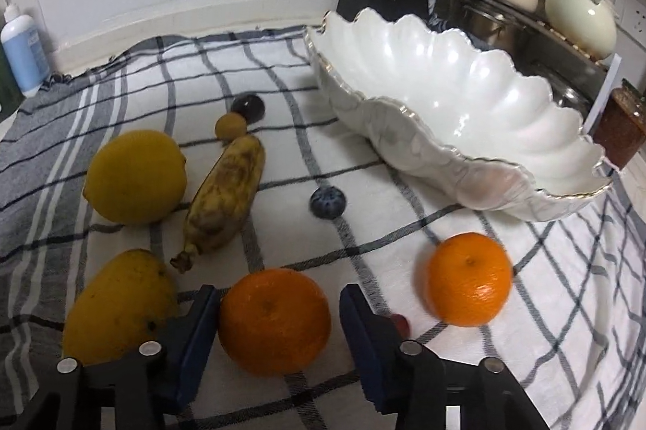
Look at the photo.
Question: Which horizontal direction does the blueberry at column 327, row 202 take toward the spotted banana at column 224, row 196 in this image, right or left?
A. right
B. left
Answer: B

Question: Suppose the lemon at column 136, row 177 doesn't move. Would the white scalloped bowl at column 458, row 110 have to travel farther from the camera or closer to the camera to reach it?
A. farther
B. closer
Answer: B

Question: In this wrist-camera image, is the lemon at column 136, row 177 farther from the camera than the dark round fruit at column 248, row 108 or closer to it?
A. closer
B. farther
Answer: A

Question: The blueberry at column 327, row 202 won't move. To reach it, does the small yellow-brown fruit at column 231, row 126 go up or down in the image?
A. up
B. down
Answer: B

Question: Quick check: is the blueberry at column 327, row 202 too wide for fingers that open to 5 cm?
A. Yes
B. No
Answer: B

